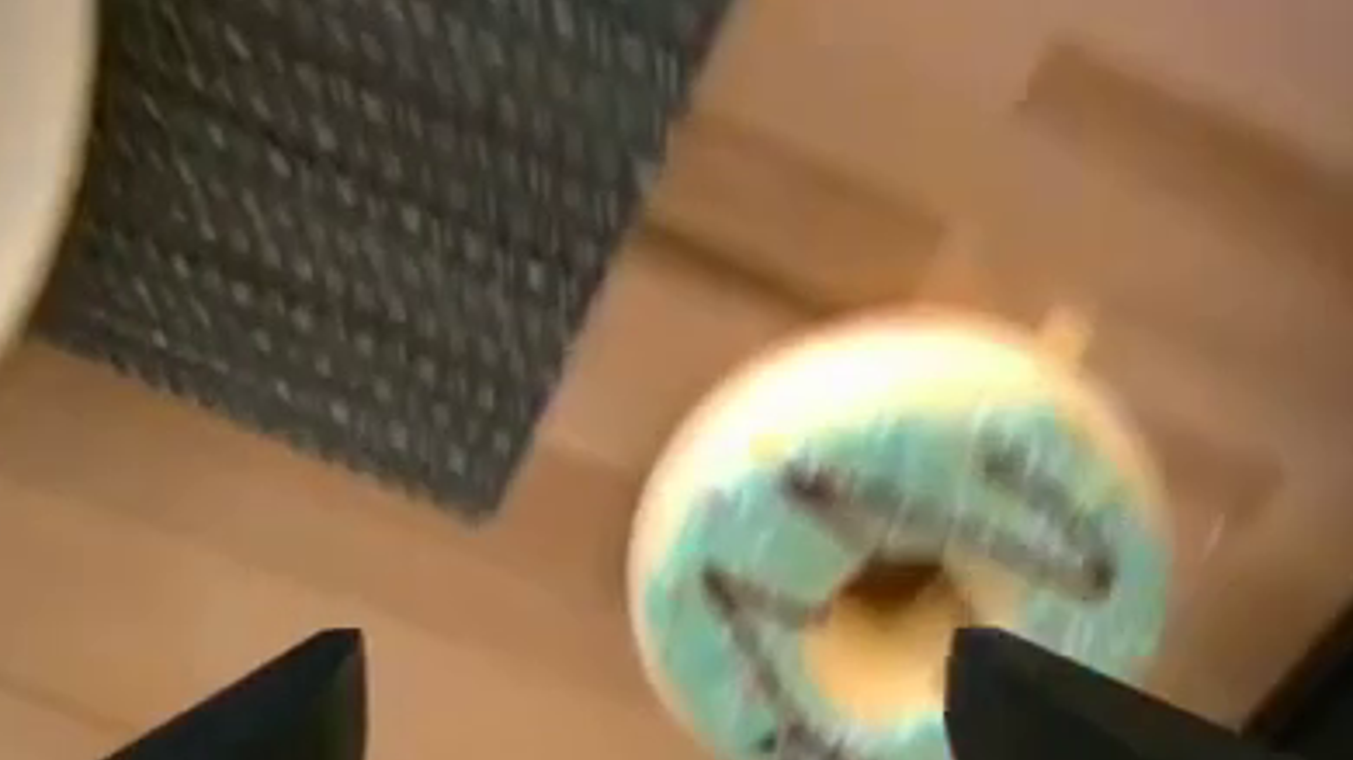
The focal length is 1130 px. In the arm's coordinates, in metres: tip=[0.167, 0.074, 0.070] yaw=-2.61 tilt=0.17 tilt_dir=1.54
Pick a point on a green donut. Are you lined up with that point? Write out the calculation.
Green donut: at (896, 605)
Where the gripper would land: (697, 365)
Gap right in the picture ≈ 0.035 m
Gap up in the picture ≈ -0.036 m
Picture right, in the arm's axes = (cos(yaw), sin(yaw)) = (cos(-2.61), sin(-2.61)) = (-0.862, -0.507)
Picture up, in the arm's axes = (-sin(yaw), cos(yaw)) = (0.507, -0.862)
Move = gap right · picture right + gap up · picture up = 0.035 · (-0.862, -0.507) + (-0.036) · (0.507, -0.862) = (-0.048, 0.013) m
New position = tip + move = (0.167, 0.074) + (-0.048, 0.013) = (0.119, 0.087) m
Distance to move = √((-0.048)² + 0.013²) = 0.050 m
Lined up (within 0.02 m)? 0.050 ≥ 0.02, so no
